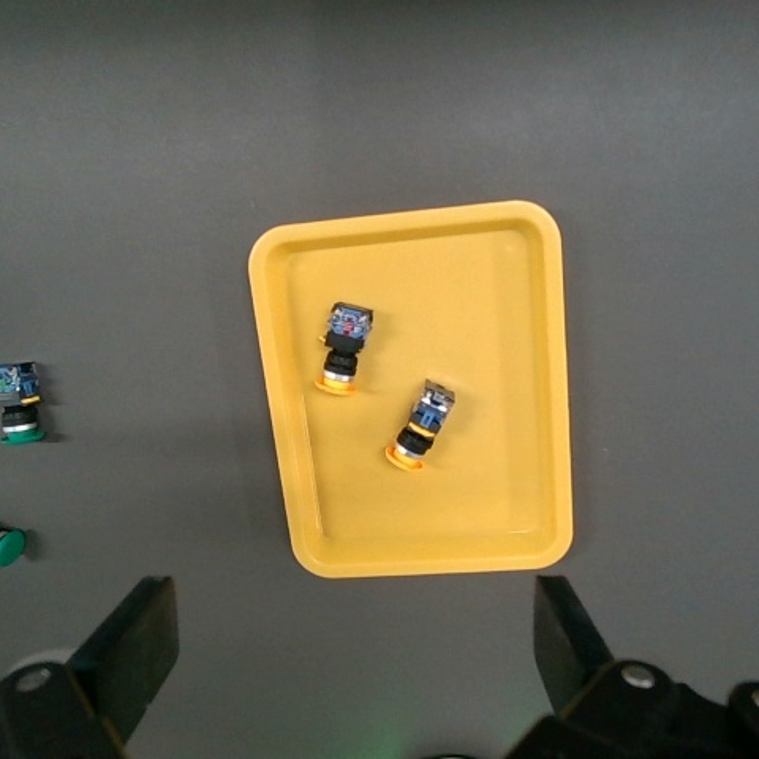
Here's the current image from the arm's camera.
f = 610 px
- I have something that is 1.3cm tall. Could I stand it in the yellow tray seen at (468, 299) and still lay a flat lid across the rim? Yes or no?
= yes
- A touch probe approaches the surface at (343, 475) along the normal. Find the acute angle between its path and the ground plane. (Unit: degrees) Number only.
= 89
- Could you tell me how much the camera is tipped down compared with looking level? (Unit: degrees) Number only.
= 75
